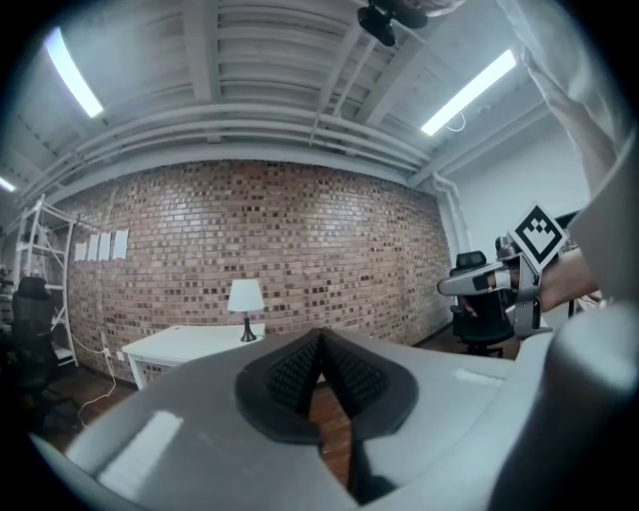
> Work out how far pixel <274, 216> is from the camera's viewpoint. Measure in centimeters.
Its depth is about 136 cm.
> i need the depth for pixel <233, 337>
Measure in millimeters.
Maybe 803 mm.
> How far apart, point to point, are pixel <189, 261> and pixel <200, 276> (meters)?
My estimate is 0.17 m.
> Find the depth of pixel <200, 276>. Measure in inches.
Close to 42 in.
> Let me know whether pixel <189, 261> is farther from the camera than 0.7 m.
Yes.
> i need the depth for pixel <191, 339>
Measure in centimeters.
Looks like 70 cm.
